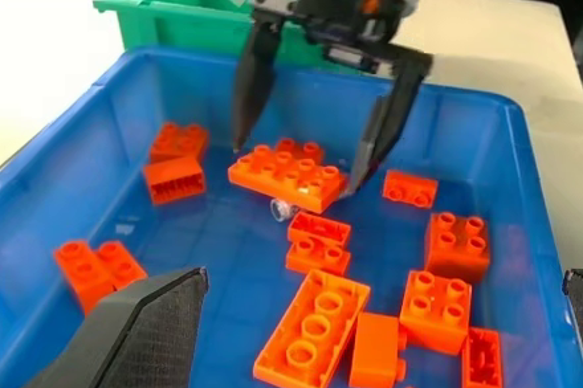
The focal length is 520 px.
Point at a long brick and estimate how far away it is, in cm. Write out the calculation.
Position in the image: (288, 176)
Endpoints: (239, 159), (340, 195)
Apparent size = sqrt((340 - 239)^2 + (195 - 159)^2) = 107 px
Real size: about 6.1 cm
Distance = focal length * real size / apparent size = 520 * 6.1 / 107 = 29.6 cm
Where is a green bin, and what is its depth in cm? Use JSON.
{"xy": [155, 19], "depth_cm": 31.9}
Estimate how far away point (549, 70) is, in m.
0.503
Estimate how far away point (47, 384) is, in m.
0.062
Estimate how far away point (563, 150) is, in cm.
39.1
